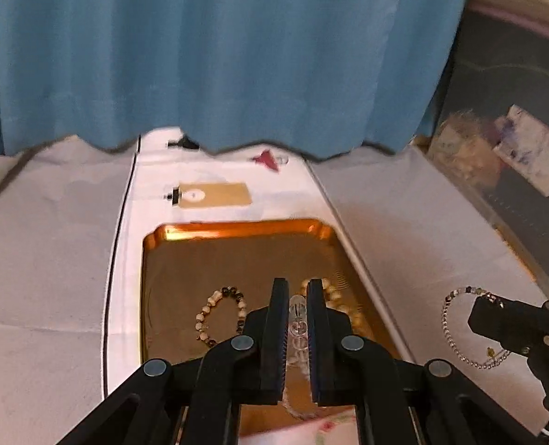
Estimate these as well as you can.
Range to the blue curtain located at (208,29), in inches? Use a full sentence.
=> Looking through the camera, the blue curtain located at (208,29) is about 13.8 inches away.
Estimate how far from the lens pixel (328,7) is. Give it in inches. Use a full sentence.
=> The camera is separated from pixel (328,7) by 13.5 inches.
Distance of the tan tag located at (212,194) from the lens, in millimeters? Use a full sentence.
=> Relative to the camera, the tan tag located at (212,194) sits at a depth of 431 millimeters.
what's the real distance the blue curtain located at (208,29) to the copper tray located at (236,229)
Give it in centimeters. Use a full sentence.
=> The distance from the blue curtain located at (208,29) to the copper tray located at (236,229) is 30.4 centimeters.
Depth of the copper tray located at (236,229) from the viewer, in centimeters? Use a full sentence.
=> The copper tray located at (236,229) lies at roughly 37.6 centimeters from the camera.
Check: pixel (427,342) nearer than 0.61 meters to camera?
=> Yes
